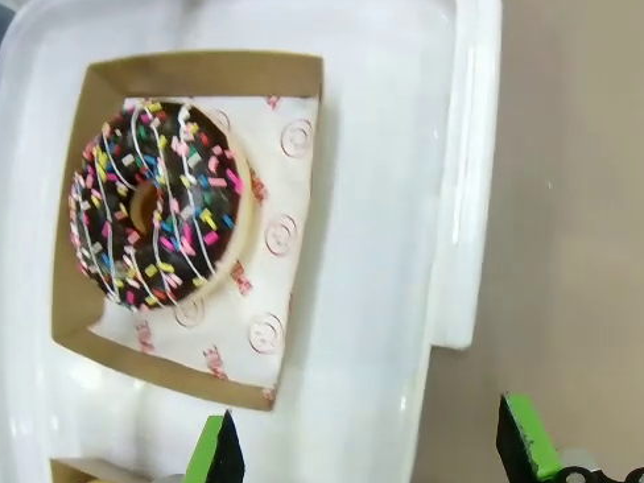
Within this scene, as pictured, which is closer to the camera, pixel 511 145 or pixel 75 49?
pixel 511 145

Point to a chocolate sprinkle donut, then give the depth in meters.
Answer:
(156, 222), 0.191 meters

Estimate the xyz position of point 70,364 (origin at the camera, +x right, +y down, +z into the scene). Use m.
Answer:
(-0.151, 0.071, 0.251)

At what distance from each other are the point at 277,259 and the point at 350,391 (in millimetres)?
67

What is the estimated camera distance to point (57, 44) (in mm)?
262

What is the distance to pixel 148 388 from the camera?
235 millimetres

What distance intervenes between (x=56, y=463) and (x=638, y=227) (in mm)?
320

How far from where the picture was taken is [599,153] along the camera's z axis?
0.182 metres

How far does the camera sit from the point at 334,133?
208 millimetres

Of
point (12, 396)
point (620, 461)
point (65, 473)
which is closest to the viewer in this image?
point (620, 461)

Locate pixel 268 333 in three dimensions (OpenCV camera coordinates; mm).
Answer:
(-24, 40, 208)

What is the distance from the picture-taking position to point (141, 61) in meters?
0.207

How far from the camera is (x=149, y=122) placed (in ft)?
0.641

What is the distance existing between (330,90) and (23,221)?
208 millimetres

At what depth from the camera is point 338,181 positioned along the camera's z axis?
0.679ft

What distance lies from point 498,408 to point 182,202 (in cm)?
16.0

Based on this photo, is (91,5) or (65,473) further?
(91,5)

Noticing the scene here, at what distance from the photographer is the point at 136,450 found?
23.8 centimetres
